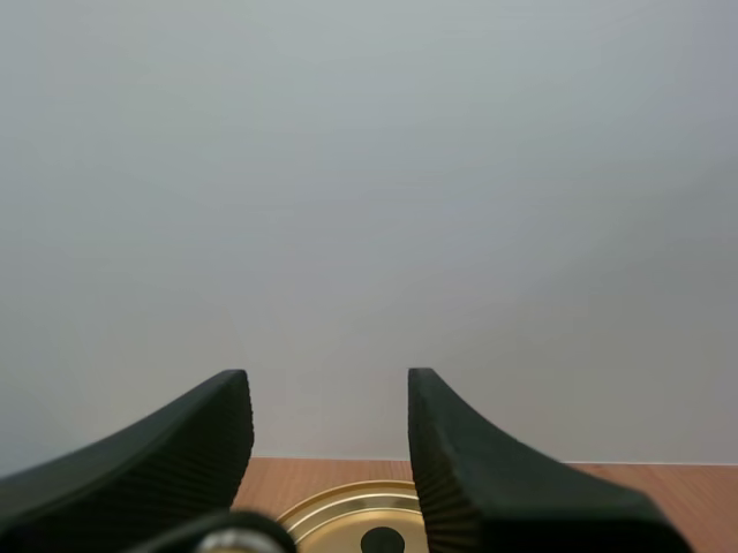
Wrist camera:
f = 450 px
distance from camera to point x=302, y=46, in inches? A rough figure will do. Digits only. 14
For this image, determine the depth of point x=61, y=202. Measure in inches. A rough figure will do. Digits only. 15
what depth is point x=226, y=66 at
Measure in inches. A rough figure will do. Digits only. 14
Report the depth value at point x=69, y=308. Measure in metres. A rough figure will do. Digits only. 0.42
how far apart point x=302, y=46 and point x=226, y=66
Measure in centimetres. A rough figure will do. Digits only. 6
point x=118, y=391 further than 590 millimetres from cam no
